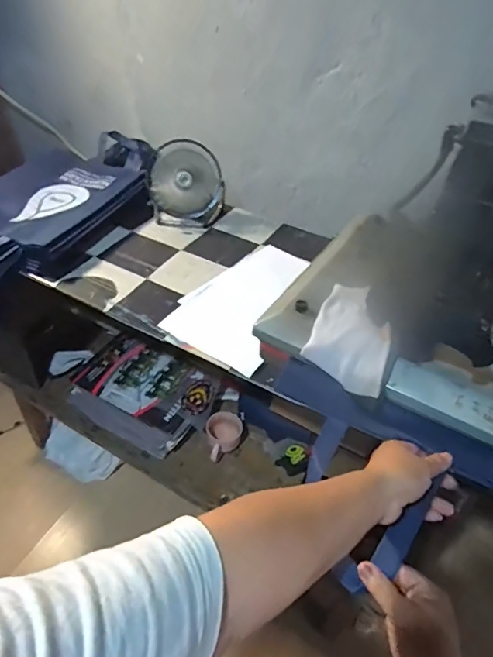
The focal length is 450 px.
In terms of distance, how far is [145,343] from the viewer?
1.319 metres

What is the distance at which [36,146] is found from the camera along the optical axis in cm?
126.4

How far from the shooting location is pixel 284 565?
1.047ft

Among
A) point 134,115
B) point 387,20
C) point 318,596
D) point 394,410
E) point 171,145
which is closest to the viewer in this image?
point 394,410

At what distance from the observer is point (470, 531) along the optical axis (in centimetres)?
143.1

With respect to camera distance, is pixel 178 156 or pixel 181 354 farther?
pixel 181 354

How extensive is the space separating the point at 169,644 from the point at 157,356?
1090 mm

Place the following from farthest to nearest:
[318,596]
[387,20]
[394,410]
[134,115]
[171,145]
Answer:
[134,115] → [318,596] → [171,145] → [387,20] → [394,410]

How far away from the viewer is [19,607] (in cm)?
19.9

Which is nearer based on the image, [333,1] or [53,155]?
[333,1]

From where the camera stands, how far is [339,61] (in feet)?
3.269

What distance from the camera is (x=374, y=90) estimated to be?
1.018 meters

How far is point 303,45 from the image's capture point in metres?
1.046

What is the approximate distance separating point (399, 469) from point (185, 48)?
1220mm

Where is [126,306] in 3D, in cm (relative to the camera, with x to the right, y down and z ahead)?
(-23.8, -4.4, 90.1)

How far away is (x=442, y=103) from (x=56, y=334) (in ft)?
4.297

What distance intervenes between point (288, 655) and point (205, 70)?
5.156ft

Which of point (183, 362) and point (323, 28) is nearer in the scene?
point (323, 28)

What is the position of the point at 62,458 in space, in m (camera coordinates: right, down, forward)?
(-0.601, 0.424, 1.478)

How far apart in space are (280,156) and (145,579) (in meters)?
1.128

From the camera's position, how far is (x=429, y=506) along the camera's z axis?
48.4cm

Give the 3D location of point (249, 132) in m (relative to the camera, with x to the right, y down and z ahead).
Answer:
(0.009, -0.531, 1.225)

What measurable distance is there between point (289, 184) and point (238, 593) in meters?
1.081
